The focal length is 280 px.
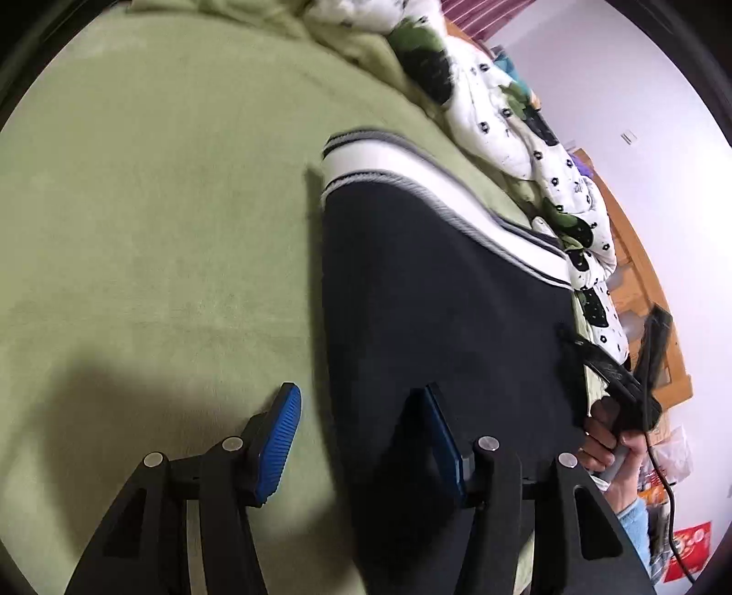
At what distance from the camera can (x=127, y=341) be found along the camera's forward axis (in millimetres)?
80

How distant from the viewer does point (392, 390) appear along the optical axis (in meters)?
0.122

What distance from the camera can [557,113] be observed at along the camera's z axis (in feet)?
3.467

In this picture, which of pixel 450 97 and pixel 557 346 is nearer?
pixel 557 346

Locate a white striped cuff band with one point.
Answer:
(411, 169)

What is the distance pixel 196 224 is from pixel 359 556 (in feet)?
0.576

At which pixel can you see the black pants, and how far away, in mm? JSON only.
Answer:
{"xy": [435, 293], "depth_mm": 153}

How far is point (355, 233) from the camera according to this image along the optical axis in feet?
0.456

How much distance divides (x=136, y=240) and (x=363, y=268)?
0.110 m

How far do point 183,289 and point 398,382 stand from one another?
0.338 ft

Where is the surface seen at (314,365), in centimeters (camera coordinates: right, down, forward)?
(-2.1, 2.1, 12.7)

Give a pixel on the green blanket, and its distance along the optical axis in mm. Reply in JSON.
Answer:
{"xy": [160, 206], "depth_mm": 105}

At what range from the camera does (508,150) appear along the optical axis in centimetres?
48.3

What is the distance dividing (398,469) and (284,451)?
2.04 inches

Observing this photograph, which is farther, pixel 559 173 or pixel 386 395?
pixel 559 173

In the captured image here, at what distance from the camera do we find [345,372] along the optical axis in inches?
4.76

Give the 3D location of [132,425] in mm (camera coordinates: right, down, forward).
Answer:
(-82, 39, 71)

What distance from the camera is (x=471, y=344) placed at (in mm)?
164

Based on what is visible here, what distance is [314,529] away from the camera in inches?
3.70

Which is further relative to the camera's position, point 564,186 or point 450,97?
point 564,186
